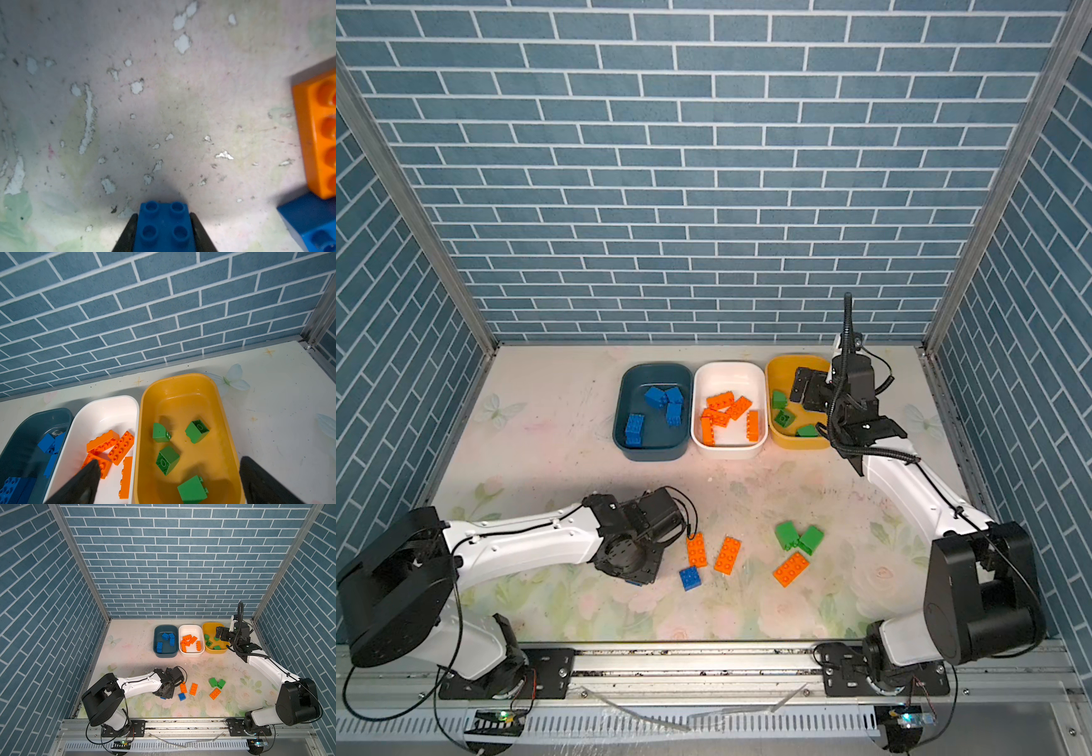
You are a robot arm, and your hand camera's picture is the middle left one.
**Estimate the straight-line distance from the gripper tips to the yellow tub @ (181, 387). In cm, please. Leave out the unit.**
26.1

